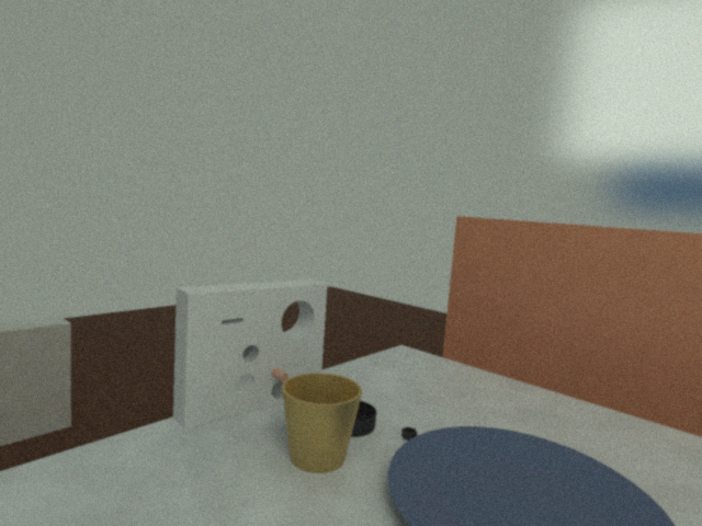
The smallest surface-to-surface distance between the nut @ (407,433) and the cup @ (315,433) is 75 mm.
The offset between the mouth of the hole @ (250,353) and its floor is 20 mm.
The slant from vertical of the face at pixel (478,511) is 90 deg.
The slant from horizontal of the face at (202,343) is 90 deg.
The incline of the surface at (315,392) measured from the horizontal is 80 deg.
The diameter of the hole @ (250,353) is 21 mm.
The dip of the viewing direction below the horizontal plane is 7 deg.
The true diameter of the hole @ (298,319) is 51 mm.
